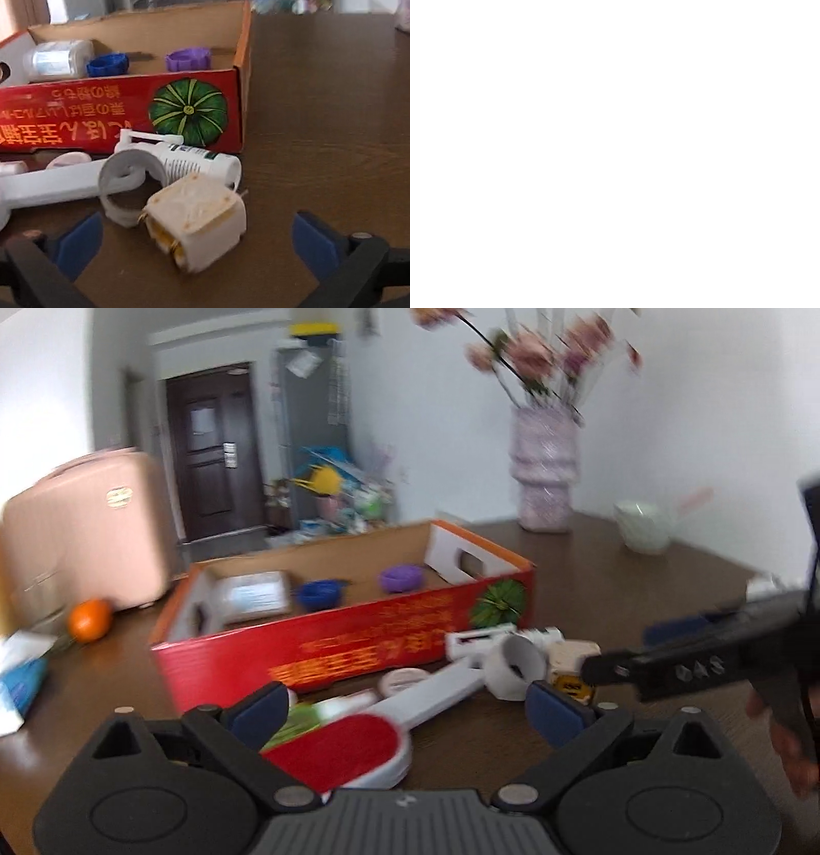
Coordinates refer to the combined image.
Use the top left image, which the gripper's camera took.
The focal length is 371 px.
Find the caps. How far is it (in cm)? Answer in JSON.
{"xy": [106, 66], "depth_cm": 43.8}
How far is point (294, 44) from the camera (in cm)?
48.3
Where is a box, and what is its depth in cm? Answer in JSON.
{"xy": [82, 122], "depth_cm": 28.9}
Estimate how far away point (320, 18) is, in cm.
58.2
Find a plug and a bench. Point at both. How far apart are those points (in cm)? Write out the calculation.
Plug: at (196, 224), depth ≈ 18.3 cm
Bench: at (396, 142), depth ≈ 27.0 cm
Difference across the image ≈ 16.4 cm
Depth difference = 27.0 − 18.3 = 8.7 cm
Distance = √(difference across the image² + depth difference²) = √(16.4² + 8.7²) = 18.6 cm
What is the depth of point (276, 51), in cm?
46.7
